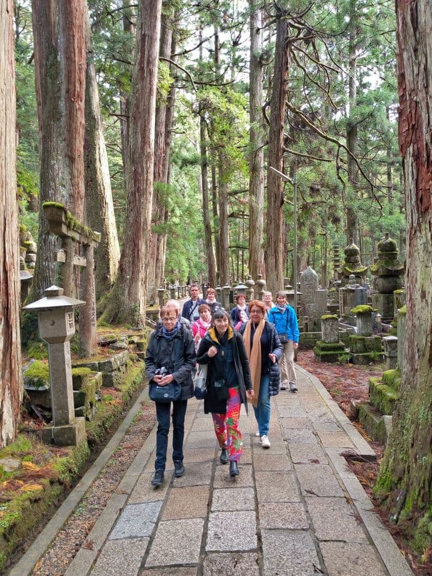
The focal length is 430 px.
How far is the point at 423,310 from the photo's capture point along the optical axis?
11.0 feet

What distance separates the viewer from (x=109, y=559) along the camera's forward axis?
300cm

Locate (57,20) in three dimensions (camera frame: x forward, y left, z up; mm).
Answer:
(8594, 3161, 5349)

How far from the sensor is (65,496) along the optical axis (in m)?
4.23

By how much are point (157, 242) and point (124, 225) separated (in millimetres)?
9205

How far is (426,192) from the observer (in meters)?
3.22

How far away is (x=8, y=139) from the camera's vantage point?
4.70 meters

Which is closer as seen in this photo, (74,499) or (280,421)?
(74,499)

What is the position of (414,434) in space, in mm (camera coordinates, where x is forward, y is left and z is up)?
(3266, -1506, -1115)

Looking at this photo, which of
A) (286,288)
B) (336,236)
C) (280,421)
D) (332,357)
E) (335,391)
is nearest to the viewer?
(280,421)

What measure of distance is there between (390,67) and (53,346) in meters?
17.3

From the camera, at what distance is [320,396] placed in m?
7.25

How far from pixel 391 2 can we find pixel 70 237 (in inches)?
720

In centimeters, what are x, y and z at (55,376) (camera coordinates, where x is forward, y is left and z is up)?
(483, 180, -100)

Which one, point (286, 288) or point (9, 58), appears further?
point (286, 288)

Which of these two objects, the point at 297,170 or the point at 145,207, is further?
the point at 297,170

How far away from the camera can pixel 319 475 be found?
4.17 metres

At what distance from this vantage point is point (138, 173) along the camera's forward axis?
12.0 m

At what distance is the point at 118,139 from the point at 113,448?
26.8 meters

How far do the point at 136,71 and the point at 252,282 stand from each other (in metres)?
6.86

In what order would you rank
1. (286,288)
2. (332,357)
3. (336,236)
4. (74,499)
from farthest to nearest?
1. (336,236)
2. (286,288)
3. (332,357)
4. (74,499)

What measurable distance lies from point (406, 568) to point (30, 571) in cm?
253

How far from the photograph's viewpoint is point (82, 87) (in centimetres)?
868
